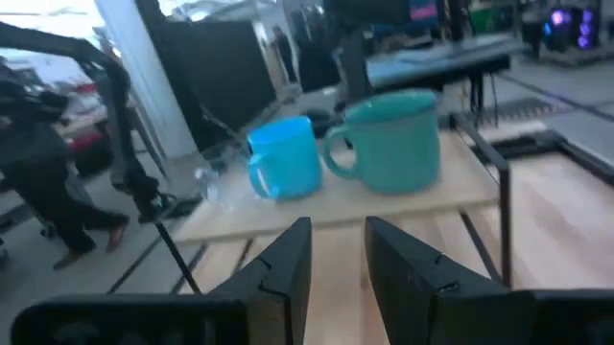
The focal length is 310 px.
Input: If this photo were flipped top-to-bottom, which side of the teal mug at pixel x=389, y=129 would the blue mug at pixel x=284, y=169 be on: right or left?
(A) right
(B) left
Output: B
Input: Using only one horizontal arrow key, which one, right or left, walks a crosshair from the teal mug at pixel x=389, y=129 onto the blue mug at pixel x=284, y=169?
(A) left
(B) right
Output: A
